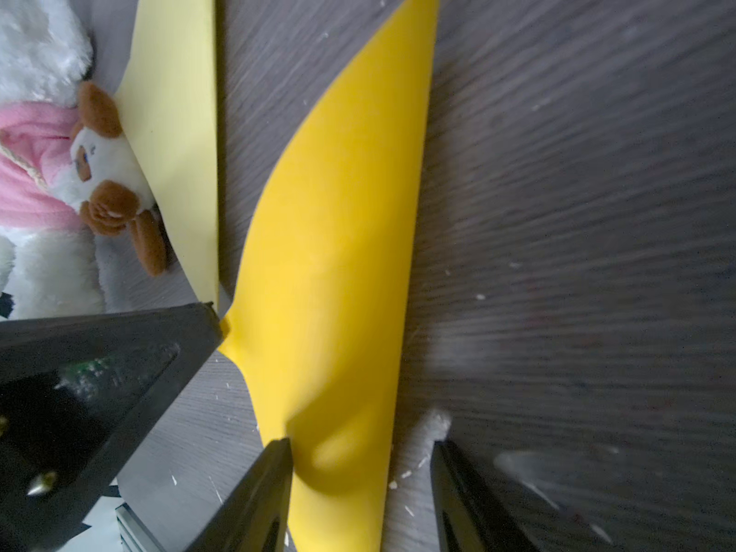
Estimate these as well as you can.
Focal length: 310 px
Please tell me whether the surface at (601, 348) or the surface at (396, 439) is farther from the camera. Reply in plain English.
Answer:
The surface at (396, 439) is the farther one.
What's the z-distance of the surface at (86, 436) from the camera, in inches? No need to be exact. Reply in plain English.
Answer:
4 inches from the camera.
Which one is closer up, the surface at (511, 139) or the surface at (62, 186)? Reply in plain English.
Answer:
That's the surface at (511, 139).
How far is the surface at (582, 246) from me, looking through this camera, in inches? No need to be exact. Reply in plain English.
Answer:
3 inches.
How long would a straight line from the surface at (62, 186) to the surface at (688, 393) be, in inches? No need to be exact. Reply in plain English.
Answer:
About 15 inches.
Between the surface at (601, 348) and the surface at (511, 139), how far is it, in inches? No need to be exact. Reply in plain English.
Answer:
They're about 2 inches apart.
